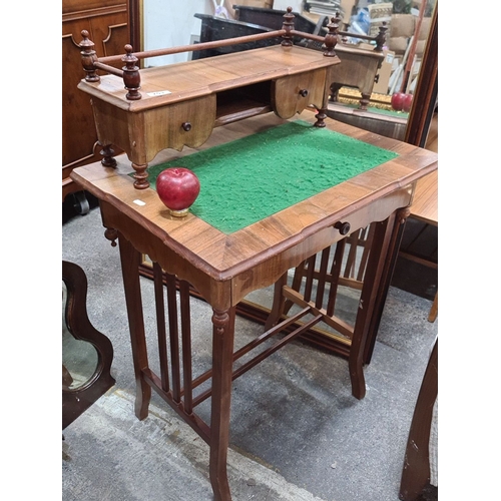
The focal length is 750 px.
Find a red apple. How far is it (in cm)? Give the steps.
Pixel: (177, 189)
Edges: (173, 167), (182, 214)
Size in pixels = sqrt((182 - 173)^2 + (214 - 167)^2) = 48 px
True size ≈ 8.5 cm
Distance from the camera = focal length * true size / size in pixels = 750 * 8.5 / 48 = 132.8 cm
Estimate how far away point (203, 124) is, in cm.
148.9
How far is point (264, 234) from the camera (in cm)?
133.8
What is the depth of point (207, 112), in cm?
148.0
